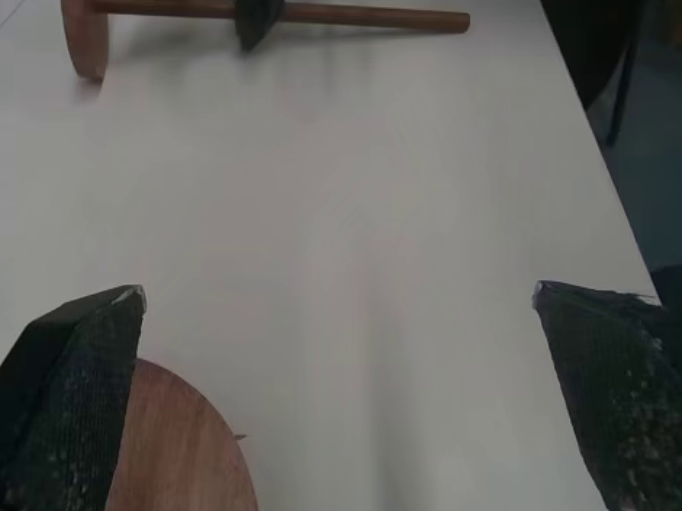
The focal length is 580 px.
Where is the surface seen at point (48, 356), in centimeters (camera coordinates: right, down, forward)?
(-3.5, 1.2, 6.7)

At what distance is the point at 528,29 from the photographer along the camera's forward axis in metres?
0.392

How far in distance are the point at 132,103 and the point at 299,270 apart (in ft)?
0.560

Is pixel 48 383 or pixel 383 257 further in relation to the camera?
pixel 383 257

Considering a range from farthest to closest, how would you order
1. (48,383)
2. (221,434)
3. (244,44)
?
1. (244,44)
2. (221,434)
3. (48,383)

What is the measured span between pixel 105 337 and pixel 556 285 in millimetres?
74

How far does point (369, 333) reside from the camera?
9.28 inches

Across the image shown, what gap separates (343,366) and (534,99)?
210mm

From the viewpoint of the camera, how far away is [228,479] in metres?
0.174

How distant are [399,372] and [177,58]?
26.0 centimetres

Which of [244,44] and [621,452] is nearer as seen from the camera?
[621,452]

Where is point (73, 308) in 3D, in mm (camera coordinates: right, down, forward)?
(-40, 8, 82)

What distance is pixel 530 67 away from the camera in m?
0.364

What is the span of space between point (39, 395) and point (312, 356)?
0.171m

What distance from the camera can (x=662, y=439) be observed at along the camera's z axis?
2.81 inches

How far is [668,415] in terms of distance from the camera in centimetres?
7.0

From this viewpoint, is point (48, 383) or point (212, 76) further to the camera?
point (212, 76)

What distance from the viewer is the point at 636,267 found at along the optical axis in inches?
10.57

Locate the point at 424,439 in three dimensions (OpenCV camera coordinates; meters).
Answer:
(0.030, 0.066, 0.210)

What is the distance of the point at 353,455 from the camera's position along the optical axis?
205 mm

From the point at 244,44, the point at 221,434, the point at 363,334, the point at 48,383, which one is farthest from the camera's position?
the point at 244,44

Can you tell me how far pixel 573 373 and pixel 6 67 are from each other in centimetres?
41.5

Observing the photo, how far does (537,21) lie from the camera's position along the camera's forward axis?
1.313ft
